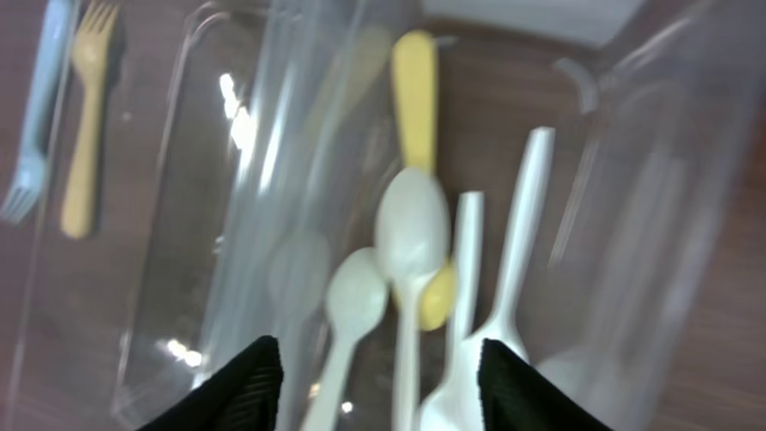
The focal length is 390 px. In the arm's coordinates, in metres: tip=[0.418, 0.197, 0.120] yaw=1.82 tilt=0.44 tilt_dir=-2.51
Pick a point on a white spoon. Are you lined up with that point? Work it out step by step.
White spoon: pixel (357, 293)
Where the gripper would land: (416, 274)
Offset right in the image ≈ -0.034 m
Offset up in the image ≈ -0.014 m
Image right, in the arm's axes = (cos(yaw), sin(yaw)) = (cos(1.82), sin(1.82)) = (-0.247, 0.969)
Image up, in the arm's axes = (-sin(yaw), cos(yaw)) = (-0.969, -0.247)
Move = offset right * image right + offset up * image up = -0.034 * (-0.247, 0.969) + (-0.014) * (-0.969, -0.247) = (0.022, -0.029) m
New position = tip + move = (0.418, 0.197) + (0.022, -0.029) = (0.440, 0.168) m
Length of the move = sqrt(0.022^2 + (-0.029)^2) = 0.036 m
Lined up (within 0.02 m)? 0.036 >= 0.02, so no
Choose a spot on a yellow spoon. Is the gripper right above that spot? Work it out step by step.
Yellow spoon: pixel (413, 59)
Where the gripper would land: (416, 274)
Offset right in the image ≈ -0.003 m
Offset up in the image ≈ 0.115 m
Image right, in the arm's axes = (cos(yaw), sin(yaw)) = (cos(1.82), sin(1.82)) = (-0.247, 0.969)
Image up, in the arm's axes = (-sin(yaw), cos(yaw)) = (-0.969, -0.247)
Move = offset right * image right + offset up * image up = -0.003 * (-0.247, 0.969) + 0.115 * (-0.969, -0.247) = (-0.111, -0.031) m
New position = tip + move = (0.418, 0.197) + (-0.111, -0.031) = (0.307, 0.166) m
Length of the move = sqrt((-0.111)^2 + (-0.031)^2) = 0.115 m
Lined up (within 0.02 m)? 0.115 >= 0.02, so no
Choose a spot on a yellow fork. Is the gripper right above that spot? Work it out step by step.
Yellow fork: pixel (97, 25)
Where the gripper would land: (416, 274)
Offset right in the image ≈ -0.214 m
Offset up in the image ≈ 0.154 m
Image right, in the arm's axes = (cos(yaw), sin(yaw)) = (cos(1.82), sin(1.82)) = (-0.247, 0.969)
Image up, in the arm's axes = (-sin(yaw), cos(yaw)) = (-0.969, -0.247)
Move = offset right * image right + offset up * image up = -0.214 * (-0.247, 0.969) + 0.154 * (-0.969, -0.247) = (-0.096, -0.245) m
New position = tip + move = (0.418, 0.197) + (-0.096, -0.245) = (0.322, -0.048) m
Length of the move = sqrt((-0.096)^2 + (-0.245)^2) = 0.263 m
Lined up (within 0.02 m)? 0.263 >= 0.02, so no
